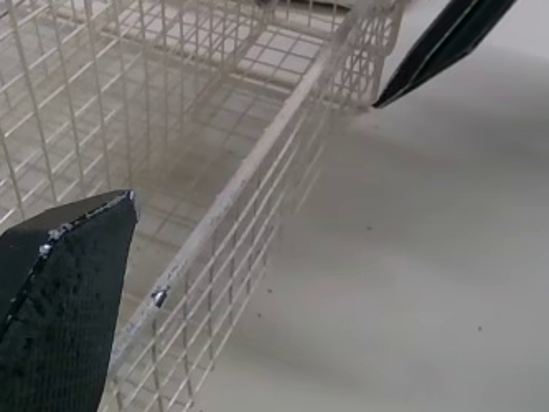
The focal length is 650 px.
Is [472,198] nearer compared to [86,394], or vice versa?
[86,394]

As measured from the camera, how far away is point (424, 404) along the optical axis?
221mm

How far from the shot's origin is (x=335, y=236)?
265mm

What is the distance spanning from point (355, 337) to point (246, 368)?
0.133 ft

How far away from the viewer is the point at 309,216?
27.0 centimetres

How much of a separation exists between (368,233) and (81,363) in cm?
19.9

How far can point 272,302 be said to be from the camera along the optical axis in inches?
9.57

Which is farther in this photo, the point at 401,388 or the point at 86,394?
the point at 401,388

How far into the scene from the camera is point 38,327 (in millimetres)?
68

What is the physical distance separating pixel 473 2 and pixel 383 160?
8.9 cm

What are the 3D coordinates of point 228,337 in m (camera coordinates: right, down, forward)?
(-0.016, 0.045, 0.231)

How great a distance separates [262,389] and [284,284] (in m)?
0.043

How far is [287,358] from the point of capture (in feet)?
0.751

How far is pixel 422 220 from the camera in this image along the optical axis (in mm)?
275

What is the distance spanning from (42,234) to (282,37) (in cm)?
29.3

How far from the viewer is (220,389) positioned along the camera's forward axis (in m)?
0.219

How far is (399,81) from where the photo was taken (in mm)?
260

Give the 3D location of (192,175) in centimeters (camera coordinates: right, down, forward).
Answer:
(-3.5, -1.3, 28.2)

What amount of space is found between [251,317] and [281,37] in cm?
17.3

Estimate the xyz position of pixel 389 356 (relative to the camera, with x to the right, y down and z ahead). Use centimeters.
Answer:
(4.1, 5.2, 23.2)
